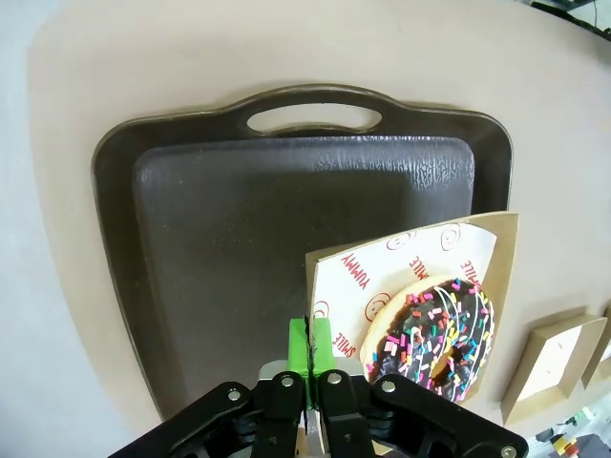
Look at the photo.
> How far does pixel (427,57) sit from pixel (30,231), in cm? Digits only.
33.5
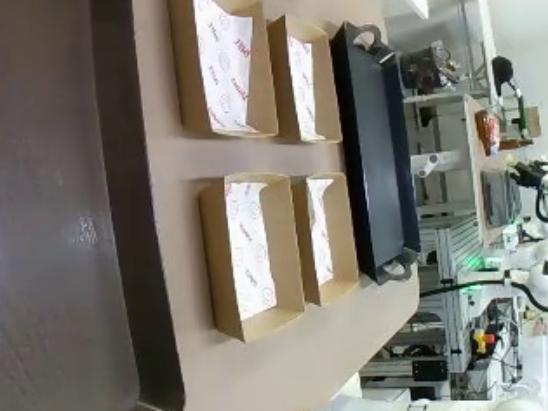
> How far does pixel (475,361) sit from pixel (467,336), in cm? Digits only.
16.1
